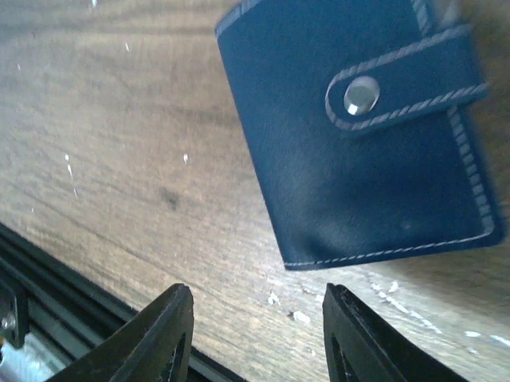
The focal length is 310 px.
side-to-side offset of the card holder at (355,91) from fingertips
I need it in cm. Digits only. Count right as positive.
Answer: 2.9
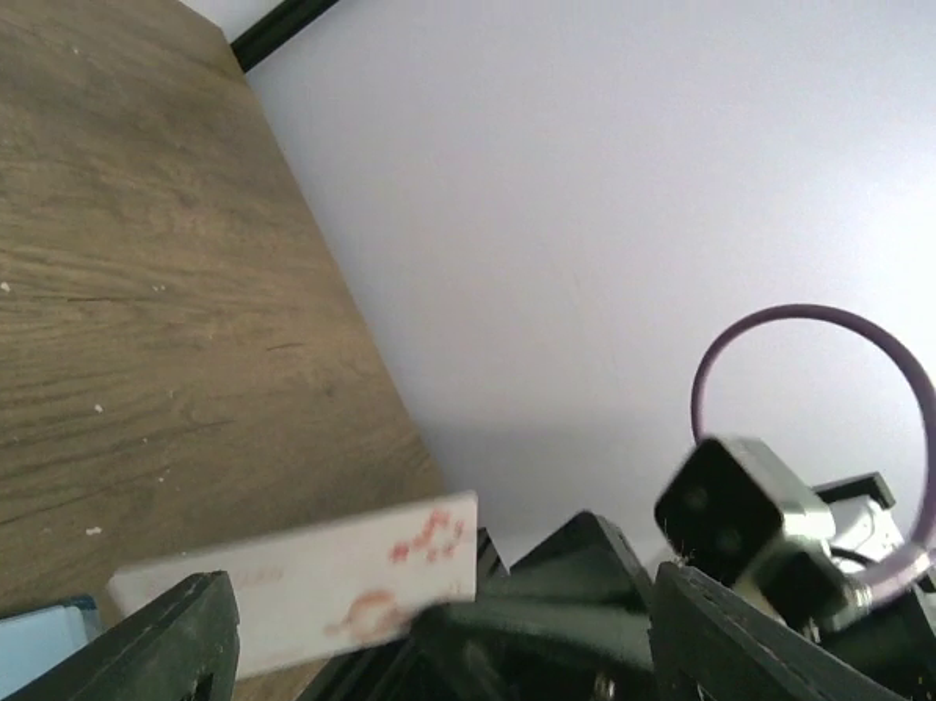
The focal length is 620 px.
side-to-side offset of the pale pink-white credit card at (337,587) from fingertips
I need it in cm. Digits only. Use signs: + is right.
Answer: -2.7
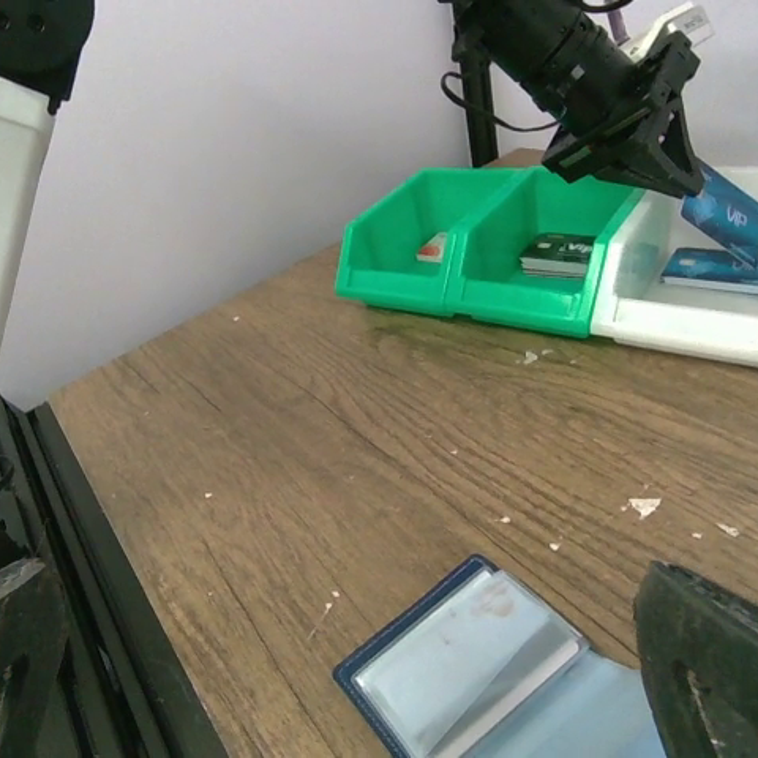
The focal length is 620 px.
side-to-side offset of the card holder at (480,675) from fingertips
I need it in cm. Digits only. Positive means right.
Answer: 6.3
